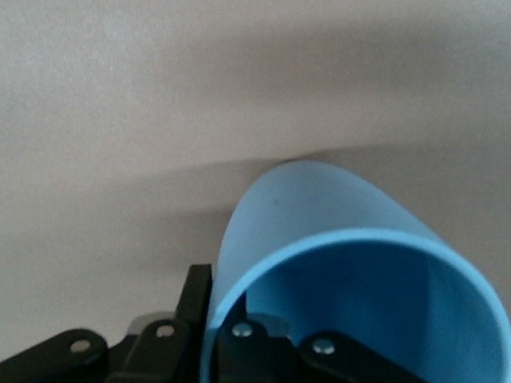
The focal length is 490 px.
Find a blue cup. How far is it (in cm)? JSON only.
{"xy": [324, 255], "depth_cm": 22.2}
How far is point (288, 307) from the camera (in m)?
0.20
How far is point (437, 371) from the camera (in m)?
0.15
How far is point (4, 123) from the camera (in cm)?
21.0
